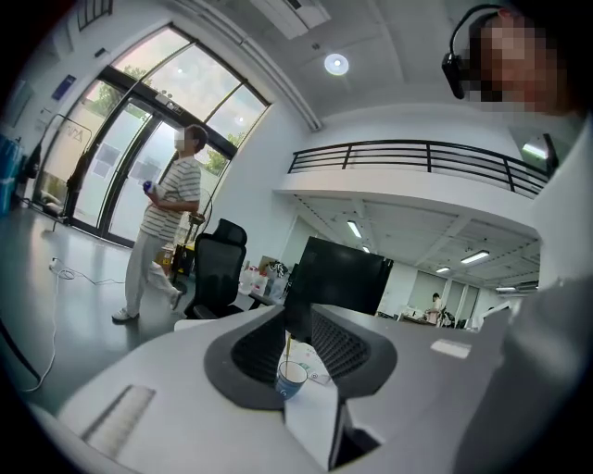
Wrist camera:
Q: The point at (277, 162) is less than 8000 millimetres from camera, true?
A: yes
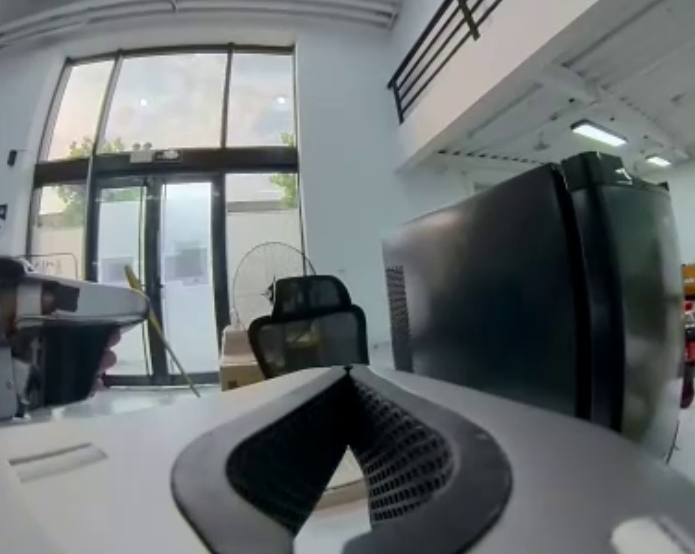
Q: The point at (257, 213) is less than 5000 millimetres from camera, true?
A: yes
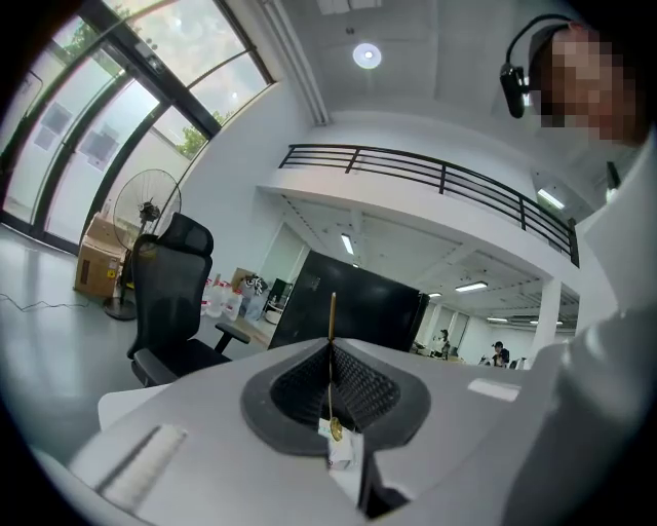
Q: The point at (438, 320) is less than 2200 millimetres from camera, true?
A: no
